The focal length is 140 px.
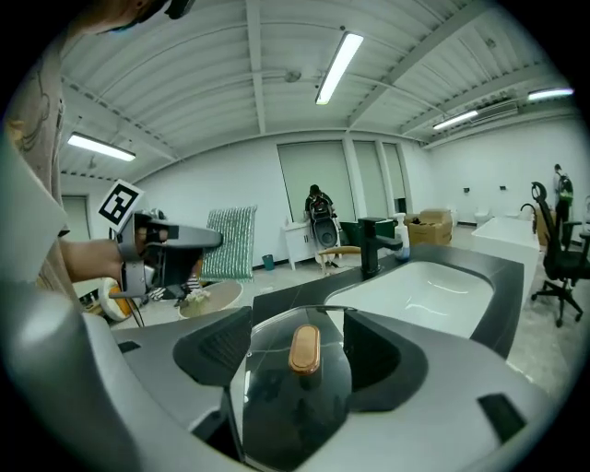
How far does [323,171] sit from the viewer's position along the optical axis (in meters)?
2.93

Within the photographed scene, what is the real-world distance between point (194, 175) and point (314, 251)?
2969 mm

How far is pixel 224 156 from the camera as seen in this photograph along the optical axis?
2.46 metres

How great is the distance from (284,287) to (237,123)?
9.951ft

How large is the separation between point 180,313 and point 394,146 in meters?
5.55

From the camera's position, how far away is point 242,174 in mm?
2582

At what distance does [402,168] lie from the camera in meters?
3.15

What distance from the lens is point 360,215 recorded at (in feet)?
10.03

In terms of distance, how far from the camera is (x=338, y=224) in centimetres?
279.4

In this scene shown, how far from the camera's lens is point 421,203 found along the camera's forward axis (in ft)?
10.66

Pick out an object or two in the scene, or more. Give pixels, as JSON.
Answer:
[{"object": "lid", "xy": [296, 409]}]

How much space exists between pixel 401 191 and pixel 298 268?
144.38 inches

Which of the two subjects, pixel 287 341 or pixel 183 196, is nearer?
pixel 287 341

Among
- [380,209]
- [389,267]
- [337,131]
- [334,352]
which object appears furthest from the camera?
[380,209]

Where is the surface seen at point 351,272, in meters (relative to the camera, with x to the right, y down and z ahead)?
(0.196, 0.109, 0.455)

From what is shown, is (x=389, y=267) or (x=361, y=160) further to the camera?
(x=361, y=160)

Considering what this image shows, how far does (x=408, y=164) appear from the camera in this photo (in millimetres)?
3028

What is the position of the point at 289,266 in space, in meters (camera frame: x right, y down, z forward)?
(-0.101, 0.516, 2.736)
